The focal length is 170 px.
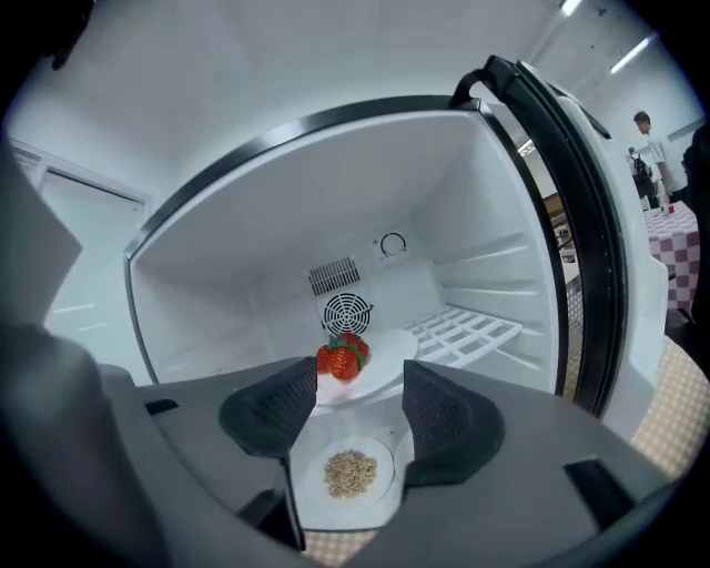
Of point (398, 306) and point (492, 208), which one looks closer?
point (492, 208)

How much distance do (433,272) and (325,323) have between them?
0.718 feet

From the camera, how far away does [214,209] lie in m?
0.11

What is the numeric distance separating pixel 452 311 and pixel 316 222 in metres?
0.24

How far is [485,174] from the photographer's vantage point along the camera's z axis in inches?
4.50

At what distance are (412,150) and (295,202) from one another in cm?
11.5

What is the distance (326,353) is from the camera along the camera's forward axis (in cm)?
17.6

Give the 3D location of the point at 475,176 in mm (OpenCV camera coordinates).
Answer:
(114, -101, 125)

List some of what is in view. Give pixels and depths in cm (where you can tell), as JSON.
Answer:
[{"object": "grains", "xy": [350, 475]}, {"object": "strawberries", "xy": [345, 362], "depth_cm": 15.7}]

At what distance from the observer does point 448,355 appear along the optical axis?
147 mm

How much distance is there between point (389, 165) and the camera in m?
0.13

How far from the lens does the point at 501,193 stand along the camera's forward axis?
0.355ft

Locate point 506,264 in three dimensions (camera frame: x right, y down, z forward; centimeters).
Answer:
(14.8, -1.7, 13.2)

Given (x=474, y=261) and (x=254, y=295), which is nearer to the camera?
(x=474, y=261)

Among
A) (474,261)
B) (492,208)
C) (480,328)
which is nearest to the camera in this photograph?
(492,208)

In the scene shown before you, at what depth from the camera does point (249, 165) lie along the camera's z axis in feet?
0.30

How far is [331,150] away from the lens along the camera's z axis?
10.1 cm

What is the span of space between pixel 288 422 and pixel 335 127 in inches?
6.91
